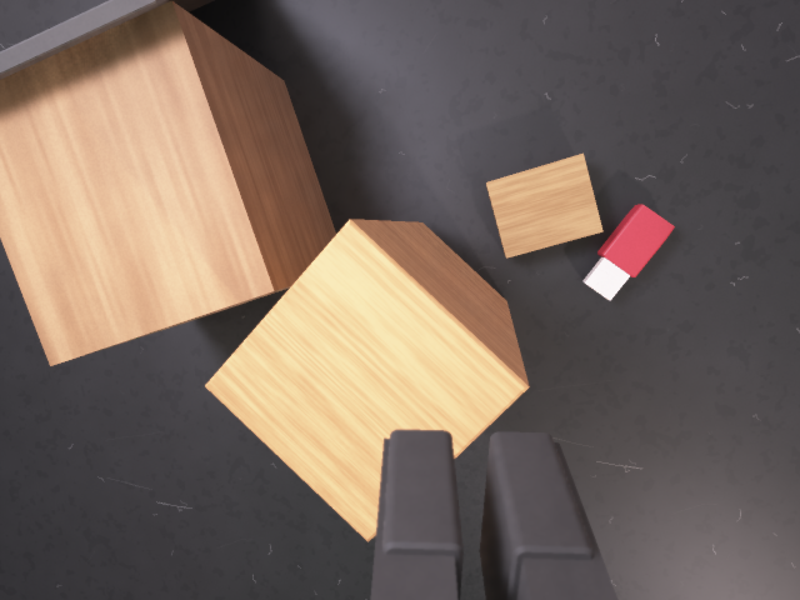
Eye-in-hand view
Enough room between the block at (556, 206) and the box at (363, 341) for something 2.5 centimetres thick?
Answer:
no
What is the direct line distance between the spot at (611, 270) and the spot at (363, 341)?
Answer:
about 15.8 centimetres
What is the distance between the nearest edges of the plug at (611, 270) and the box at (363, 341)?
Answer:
about 3.5 centimetres
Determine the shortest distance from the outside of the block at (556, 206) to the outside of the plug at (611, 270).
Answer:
about 0.6 centimetres
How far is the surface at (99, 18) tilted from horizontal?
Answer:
about 27°
